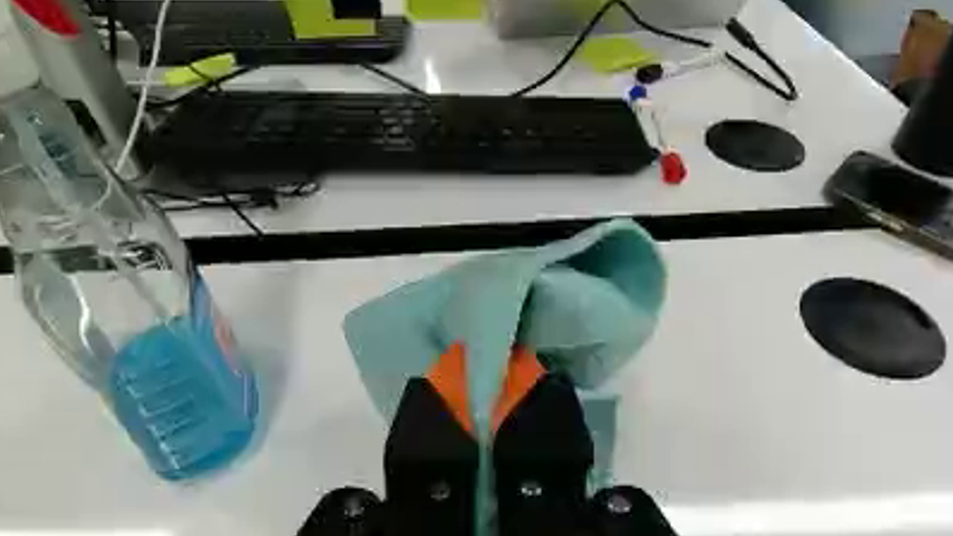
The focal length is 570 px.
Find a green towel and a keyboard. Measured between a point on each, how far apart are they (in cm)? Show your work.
Green towel: at (580, 300), depth ≈ 16.8 cm
Keyboard: at (228, 137), depth ≈ 49.5 cm
Difference in the image plane ≈ 27.6 cm
Depth difference = 49.5 − 16.8 = 32.7 cm
Straight-line distance = √(difference in the image plane² + depth difference²) = √(27.6² + 32.7²) = 42.8 cm
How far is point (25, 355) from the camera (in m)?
0.37
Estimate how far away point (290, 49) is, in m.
0.67
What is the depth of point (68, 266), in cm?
23.1
